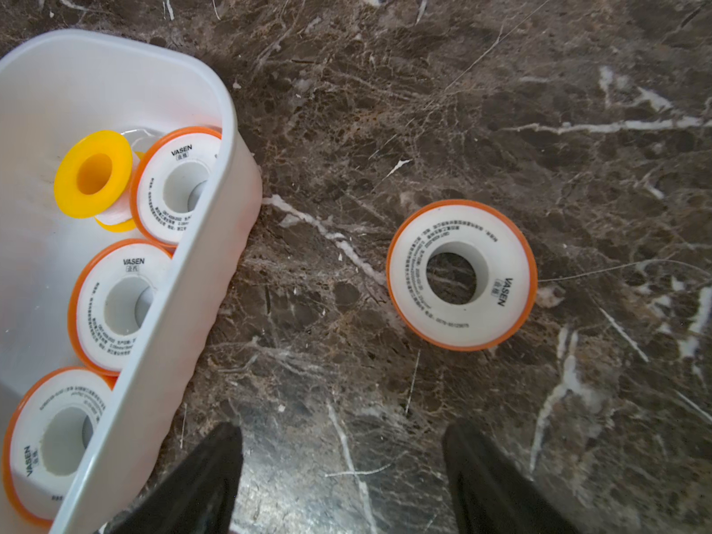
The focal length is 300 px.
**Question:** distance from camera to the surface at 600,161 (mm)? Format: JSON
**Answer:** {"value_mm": 182}

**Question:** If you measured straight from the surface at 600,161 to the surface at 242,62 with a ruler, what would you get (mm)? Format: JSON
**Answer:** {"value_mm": 250}

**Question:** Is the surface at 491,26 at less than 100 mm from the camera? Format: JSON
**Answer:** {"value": false}

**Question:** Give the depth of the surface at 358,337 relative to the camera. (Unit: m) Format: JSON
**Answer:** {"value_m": 0.175}

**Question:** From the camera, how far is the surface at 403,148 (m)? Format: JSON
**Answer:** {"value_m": 0.196}

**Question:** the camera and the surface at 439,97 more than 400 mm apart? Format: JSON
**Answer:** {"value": false}

